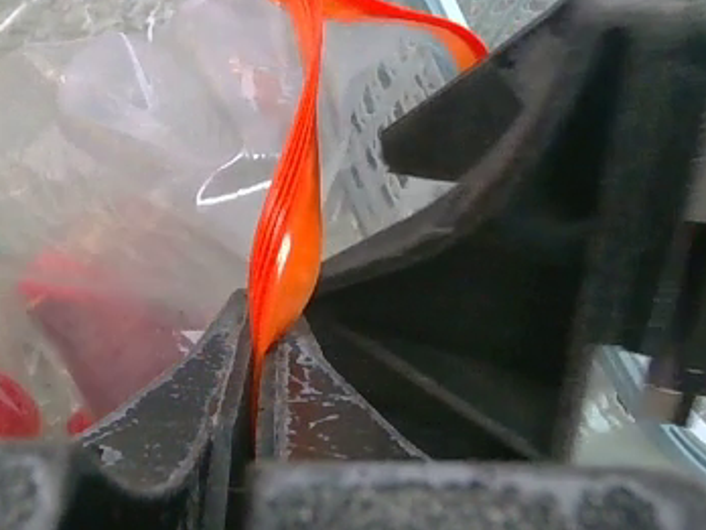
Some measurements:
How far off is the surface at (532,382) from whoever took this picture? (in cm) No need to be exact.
14 centimetres
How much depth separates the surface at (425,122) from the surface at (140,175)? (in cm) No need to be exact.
18 centimetres
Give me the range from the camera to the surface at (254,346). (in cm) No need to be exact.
12 centimetres
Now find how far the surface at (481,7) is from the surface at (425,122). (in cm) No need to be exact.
25 centimetres
